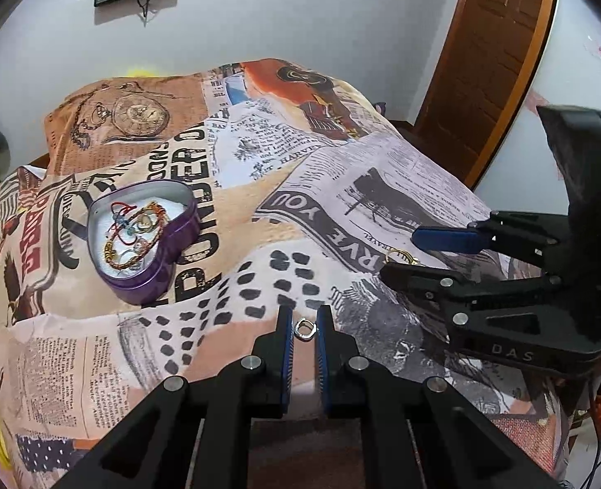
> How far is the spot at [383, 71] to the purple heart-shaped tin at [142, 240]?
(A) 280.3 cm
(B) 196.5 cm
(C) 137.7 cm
B
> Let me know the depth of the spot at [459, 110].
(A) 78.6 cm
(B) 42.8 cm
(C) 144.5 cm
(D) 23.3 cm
C
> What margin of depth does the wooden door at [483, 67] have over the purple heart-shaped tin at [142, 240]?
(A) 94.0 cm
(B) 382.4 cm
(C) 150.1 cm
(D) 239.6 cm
A
